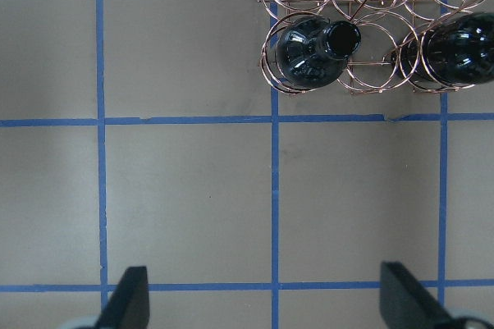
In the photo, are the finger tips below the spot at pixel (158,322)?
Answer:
No.
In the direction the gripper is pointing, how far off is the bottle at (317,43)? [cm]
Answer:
I'd say 15.7 cm.
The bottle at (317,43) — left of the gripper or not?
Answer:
no
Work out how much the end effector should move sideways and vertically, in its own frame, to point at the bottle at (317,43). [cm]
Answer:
The gripper should go 5.5 cm to the right and 11.1 cm up.
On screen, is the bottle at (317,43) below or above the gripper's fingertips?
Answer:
In the image, the bottle at (317,43) is above the gripper's fingertips.
